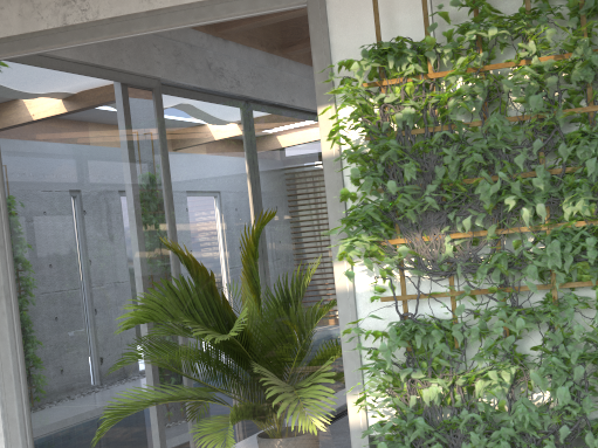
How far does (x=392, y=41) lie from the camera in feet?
13.9

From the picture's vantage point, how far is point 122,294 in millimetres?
4794

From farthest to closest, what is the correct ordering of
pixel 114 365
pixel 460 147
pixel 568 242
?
pixel 114 365 → pixel 460 147 → pixel 568 242

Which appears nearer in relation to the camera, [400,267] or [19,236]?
[400,267]

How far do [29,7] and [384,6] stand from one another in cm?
168

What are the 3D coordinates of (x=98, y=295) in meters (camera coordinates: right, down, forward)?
(-0.91, 0.33, 4.84)

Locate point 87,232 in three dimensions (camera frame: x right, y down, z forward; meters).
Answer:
(-0.97, 0.04, 4.85)

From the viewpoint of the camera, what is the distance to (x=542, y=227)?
153 inches

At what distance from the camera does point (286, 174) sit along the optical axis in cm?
446

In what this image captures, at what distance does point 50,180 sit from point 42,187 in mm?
56

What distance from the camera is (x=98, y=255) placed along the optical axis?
15.9ft

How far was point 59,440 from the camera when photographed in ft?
16.2

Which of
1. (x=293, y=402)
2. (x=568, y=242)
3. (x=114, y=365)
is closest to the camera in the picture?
(x=568, y=242)

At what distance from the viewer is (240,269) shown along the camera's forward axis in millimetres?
4559

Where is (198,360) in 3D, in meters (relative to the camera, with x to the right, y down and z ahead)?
(-0.45, 0.61, 4.65)

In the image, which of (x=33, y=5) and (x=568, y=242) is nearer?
(x=568, y=242)

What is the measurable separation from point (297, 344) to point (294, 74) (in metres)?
1.15

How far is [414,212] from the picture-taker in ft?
13.4

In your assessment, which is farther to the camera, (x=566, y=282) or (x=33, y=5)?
(x=33, y=5)

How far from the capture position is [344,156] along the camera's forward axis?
4.09 meters

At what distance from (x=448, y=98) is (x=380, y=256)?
68cm

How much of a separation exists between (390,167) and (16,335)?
6.76ft

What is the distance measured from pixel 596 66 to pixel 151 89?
1991 mm
